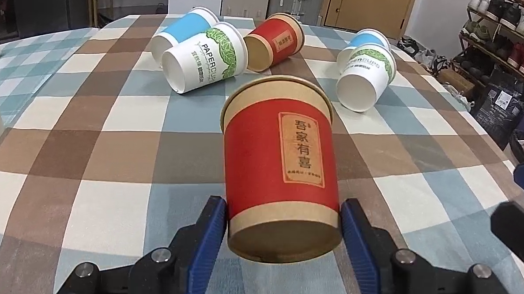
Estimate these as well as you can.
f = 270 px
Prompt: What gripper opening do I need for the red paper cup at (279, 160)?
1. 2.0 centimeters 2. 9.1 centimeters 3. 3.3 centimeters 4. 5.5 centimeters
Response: 4

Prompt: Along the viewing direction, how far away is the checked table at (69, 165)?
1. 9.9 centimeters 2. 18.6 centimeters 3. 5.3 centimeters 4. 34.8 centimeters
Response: 2

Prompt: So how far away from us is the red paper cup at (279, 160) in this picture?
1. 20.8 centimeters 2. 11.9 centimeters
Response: 2

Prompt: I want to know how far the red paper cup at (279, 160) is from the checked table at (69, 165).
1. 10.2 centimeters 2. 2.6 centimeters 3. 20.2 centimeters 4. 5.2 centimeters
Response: 3

